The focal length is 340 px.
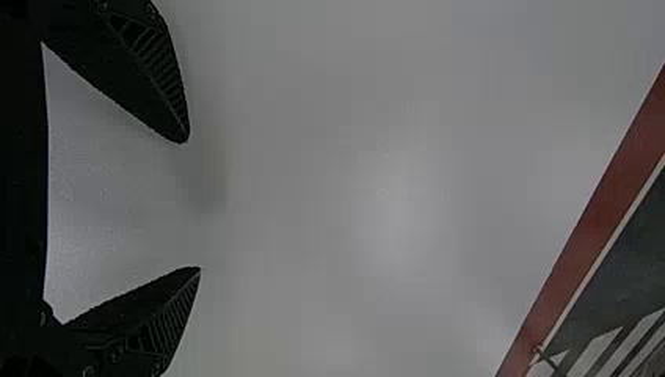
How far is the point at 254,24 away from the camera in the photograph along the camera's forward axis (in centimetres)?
15.9

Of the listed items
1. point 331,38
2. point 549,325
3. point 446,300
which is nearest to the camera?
point 331,38

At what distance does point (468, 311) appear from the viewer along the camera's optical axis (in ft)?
1.26

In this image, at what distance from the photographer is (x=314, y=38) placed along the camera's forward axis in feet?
0.56

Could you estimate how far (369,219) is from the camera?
251 millimetres

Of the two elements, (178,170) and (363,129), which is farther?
(363,129)

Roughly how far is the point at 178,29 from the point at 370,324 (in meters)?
0.28

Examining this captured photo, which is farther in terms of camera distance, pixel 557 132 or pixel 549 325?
pixel 549 325

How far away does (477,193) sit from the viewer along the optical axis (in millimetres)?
286

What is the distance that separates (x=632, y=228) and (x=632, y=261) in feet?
1.74

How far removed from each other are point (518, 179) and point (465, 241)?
72mm

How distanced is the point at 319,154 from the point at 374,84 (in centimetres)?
5.3

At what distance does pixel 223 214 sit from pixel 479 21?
19.3cm

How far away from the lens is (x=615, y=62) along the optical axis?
0.27 m

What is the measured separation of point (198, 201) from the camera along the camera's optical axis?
0.19 meters

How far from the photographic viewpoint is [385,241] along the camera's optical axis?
270mm

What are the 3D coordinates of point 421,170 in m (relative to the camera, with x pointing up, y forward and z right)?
(0.012, 0.247, 0.064)

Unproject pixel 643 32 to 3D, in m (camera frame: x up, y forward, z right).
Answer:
(0.123, 0.269, 0.248)

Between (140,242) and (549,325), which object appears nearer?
(140,242)

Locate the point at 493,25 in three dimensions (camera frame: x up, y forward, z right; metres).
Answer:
(0.101, 0.211, 0.101)

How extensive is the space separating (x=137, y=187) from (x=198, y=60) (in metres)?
0.07

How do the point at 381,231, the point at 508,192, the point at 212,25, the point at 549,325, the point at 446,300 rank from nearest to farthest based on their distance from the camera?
the point at 212,25, the point at 381,231, the point at 508,192, the point at 446,300, the point at 549,325

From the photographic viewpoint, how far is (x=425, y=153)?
0.24 m
